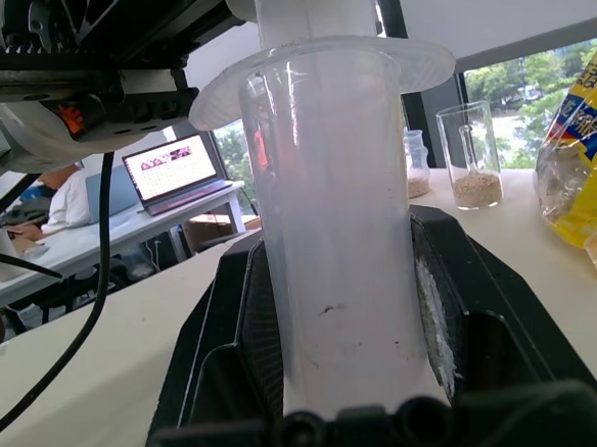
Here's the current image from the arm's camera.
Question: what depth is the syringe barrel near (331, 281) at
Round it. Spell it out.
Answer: eight centimetres

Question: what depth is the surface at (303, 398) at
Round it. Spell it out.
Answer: eight centimetres

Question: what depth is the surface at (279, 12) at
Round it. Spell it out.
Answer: eight centimetres

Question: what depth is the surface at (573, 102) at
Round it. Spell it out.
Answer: thirty centimetres

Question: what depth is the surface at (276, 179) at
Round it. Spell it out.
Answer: eight centimetres

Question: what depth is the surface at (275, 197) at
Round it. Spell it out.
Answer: eight centimetres

